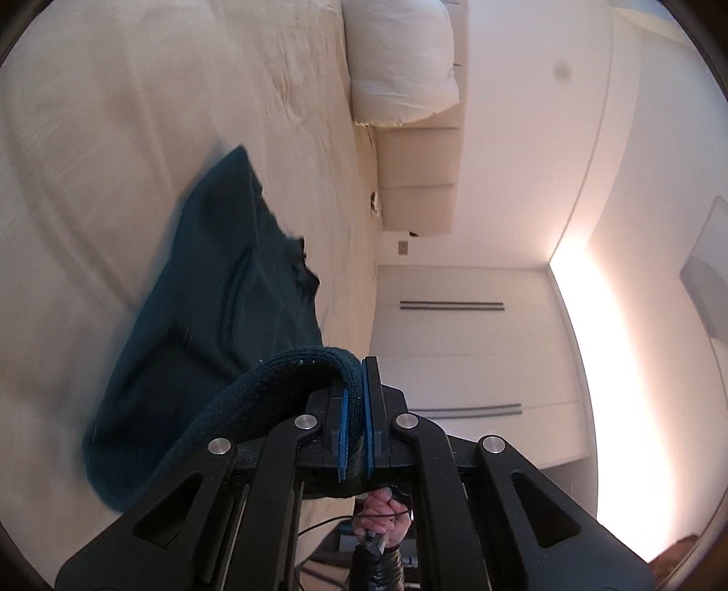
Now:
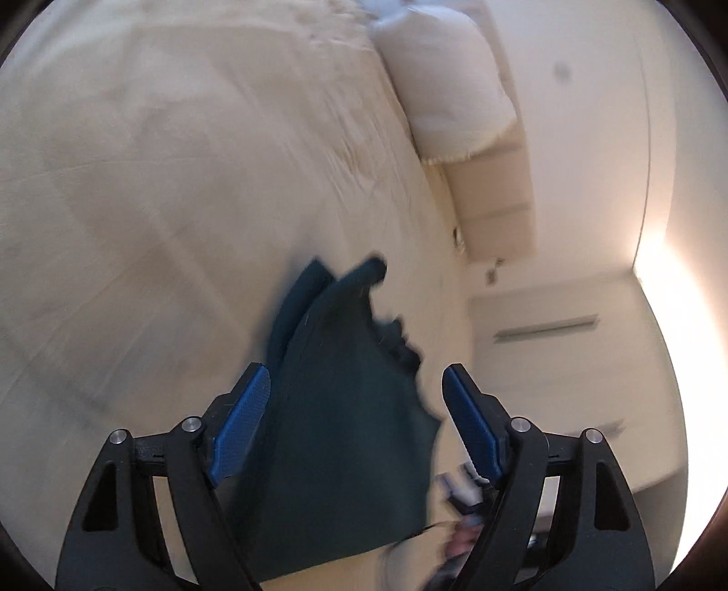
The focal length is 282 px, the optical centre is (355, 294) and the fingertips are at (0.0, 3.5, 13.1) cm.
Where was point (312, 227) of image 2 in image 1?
[240, 126]
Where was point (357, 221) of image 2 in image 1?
[280, 139]
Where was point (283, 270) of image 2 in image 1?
[211, 147]
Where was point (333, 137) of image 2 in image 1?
[275, 69]
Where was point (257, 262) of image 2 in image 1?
[192, 131]
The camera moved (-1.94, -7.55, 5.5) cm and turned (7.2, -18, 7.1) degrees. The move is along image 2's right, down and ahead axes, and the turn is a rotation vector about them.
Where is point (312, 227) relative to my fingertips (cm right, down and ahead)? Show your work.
Match in image 1: (240, 126)
Lens distortion: too large to triangulate
Estimated depth ≈ 22.2 cm
Right of the camera ≈ -3.5 cm
Down from the camera ≈ -5.5 cm
From the fingertips = (right, down, depth) − fingertips = (-3.5, -5.5, 22.2) − (0.0, 3.5, 13.1) = (-3.5, -9.0, 9.1) cm
Would closing now pinch that exact spot? no
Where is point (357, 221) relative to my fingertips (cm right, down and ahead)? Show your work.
Match in image 1: (280, 139)
Lens distortion: too large to triangulate
Estimated depth ≈ 30.9 cm
Right of the camera ≈ 0.2 cm
Down from the camera ≈ -8.3 cm
From the fingertips = (right, down, depth) − fingertips = (0.2, -8.3, 30.9) − (0.0, 3.5, 13.1) = (0.2, -11.8, 17.8) cm
Would closing now pinch that exact spot? no
